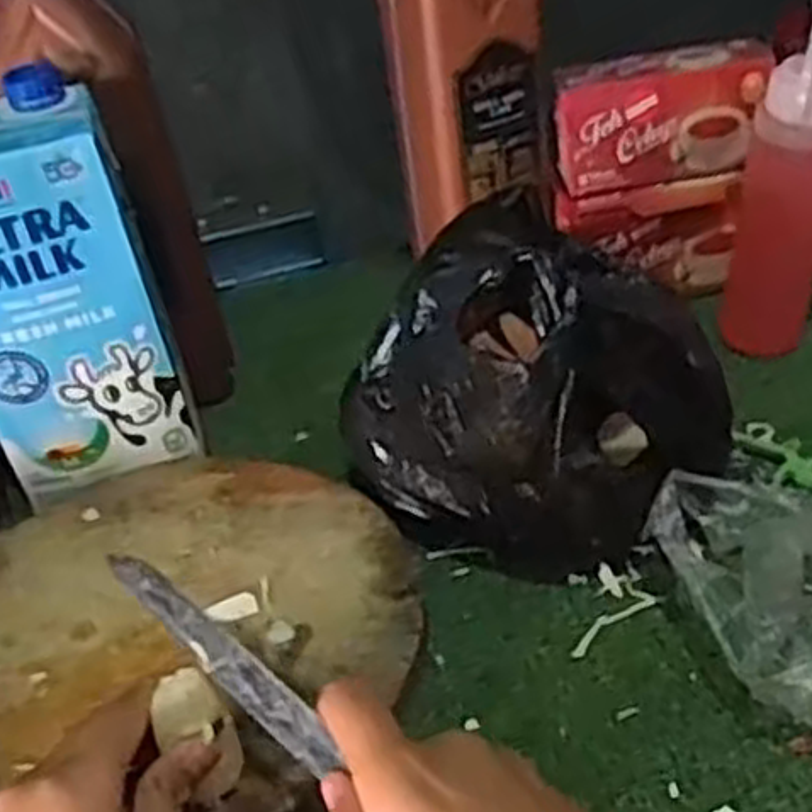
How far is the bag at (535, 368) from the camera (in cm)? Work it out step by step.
Endpoints: (407, 279), (722, 472)
Physical size ≈ 16.8 cm
Apparent size = √((722 - 407)² + (472 - 279)²) = 369 px
Focal length ≈ 1200 px
Depth = focal length × physical size / apparent size = 1200 × 16.8 / 369 = 54.6 cm
